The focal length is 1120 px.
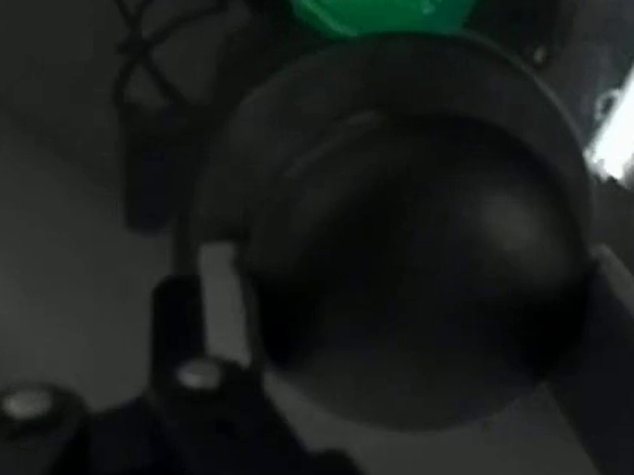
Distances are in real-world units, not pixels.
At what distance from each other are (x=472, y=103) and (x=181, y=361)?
6.2 centimetres

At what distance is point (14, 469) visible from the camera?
106 millimetres

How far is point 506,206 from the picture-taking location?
0.156 metres

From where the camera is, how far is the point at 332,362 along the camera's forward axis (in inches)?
6.24

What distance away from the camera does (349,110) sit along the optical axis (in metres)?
0.162

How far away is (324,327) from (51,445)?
0.056 metres

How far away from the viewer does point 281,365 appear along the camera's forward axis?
0.159 metres

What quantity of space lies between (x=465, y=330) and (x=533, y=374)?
0.044 feet

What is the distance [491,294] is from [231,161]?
42mm

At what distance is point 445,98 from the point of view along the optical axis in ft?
0.540

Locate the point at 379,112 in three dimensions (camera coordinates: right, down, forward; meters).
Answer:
(0.009, -0.018, 0.160)

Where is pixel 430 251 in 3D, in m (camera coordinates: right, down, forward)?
(0.015, 0.002, 0.156)

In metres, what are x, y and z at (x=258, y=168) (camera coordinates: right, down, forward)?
(-0.009, -0.010, 0.163)

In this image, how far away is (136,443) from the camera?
121 mm

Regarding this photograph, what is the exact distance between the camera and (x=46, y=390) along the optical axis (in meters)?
0.118

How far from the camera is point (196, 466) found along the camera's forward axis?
0.110 metres

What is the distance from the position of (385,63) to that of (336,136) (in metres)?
0.017
